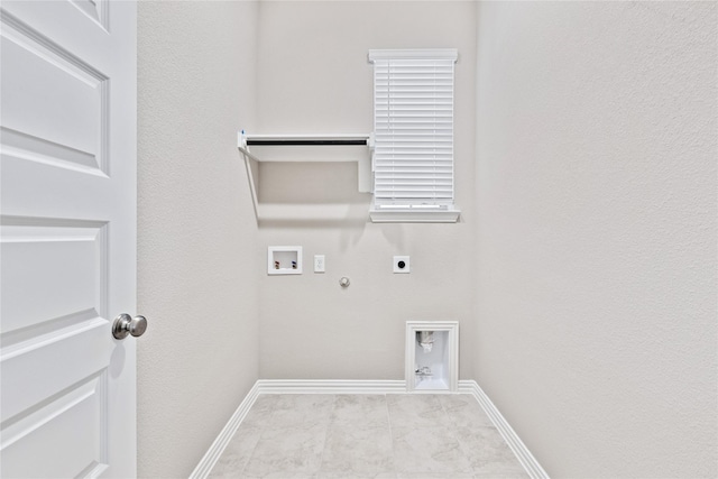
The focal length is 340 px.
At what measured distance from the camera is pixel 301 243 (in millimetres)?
2238

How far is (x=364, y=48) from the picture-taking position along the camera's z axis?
2227mm

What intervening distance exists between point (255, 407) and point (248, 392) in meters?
0.10

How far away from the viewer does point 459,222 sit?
2238 mm

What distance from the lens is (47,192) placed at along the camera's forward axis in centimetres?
66

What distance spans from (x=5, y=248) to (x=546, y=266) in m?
1.57

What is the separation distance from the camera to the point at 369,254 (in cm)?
223

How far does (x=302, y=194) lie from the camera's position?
223cm

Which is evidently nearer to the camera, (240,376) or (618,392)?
(618,392)

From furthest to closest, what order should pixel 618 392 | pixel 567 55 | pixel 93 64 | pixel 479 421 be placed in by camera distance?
pixel 479 421 → pixel 567 55 → pixel 618 392 → pixel 93 64

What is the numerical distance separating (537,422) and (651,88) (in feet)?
4.22

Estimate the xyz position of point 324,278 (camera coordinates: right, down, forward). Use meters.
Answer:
(-0.23, 0.26, 2.24)

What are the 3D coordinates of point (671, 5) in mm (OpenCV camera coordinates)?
(743, -557, 808)

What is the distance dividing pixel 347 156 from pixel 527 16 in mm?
1165

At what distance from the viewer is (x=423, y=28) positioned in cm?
221

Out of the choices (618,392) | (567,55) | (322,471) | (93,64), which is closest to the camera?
(93,64)

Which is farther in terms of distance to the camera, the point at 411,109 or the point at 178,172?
the point at 411,109

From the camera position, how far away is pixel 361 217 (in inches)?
87.9

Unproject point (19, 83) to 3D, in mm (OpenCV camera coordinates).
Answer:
(-607, -279, 607)

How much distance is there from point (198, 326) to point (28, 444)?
2.61 feet

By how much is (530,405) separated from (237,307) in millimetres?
1515

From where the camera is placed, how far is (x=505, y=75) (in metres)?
1.75
